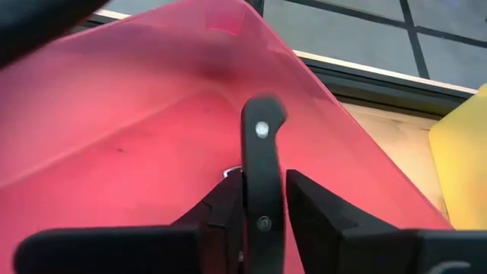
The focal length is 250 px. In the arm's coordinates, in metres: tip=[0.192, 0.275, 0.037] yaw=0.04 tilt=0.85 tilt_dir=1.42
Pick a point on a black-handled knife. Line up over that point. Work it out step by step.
Black-handled knife: at (261, 152)
Going straight down, the gripper lands at: (268, 182)
Error right in the picture ≈ -0.007 m
Error up in the picture ≈ 0.007 m
Picture right, in the arm's axes = (cos(yaw), sin(yaw)) = (cos(0.04), sin(0.04)) = (0.999, 0.040)
Picture up, in the arm's axes = (-sin(yaw), cos(yaw)) = (-0.040, 0.999)
Move = error right × picture right + error up × picture up = -0.007 × (0.999, 0.040) + 0.007 × (-0.040, 0.999) = (-0.007, 0.007) m
Target = tip + move = (0.192, 0.275) + (-0.007, 0.007) = (0.185, 0.282) m
Length of the move = √((-0.007)² + 0.007²) = 0.010 m
Lined up before the move (within 0.02 m)? 0.010 < 0.02, so yes
